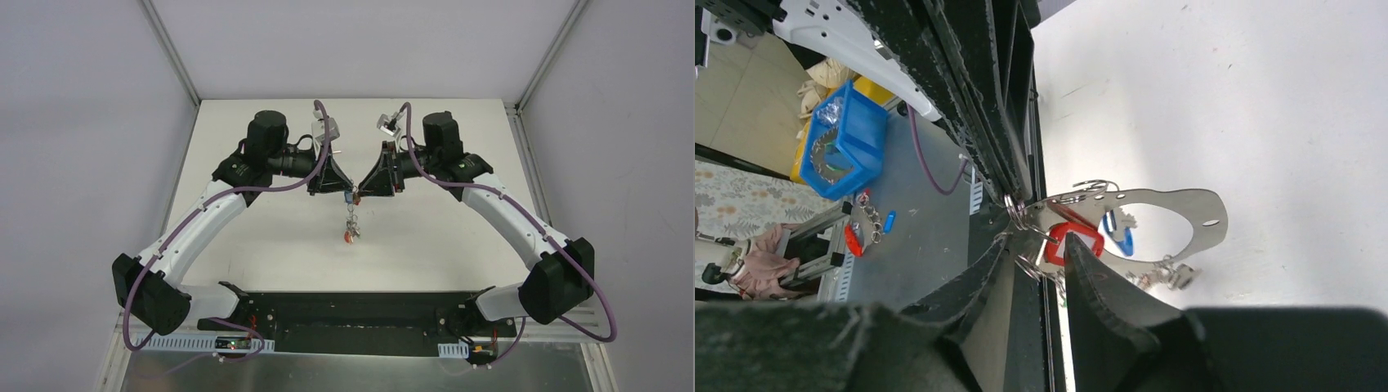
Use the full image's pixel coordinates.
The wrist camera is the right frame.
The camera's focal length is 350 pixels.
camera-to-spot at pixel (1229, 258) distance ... 14 inches
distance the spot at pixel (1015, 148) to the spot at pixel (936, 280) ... 19 inches
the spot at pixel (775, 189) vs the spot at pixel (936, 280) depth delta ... 62 inches
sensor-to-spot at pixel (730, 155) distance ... 82 inches
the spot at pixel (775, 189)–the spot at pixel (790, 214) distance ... 7 inches
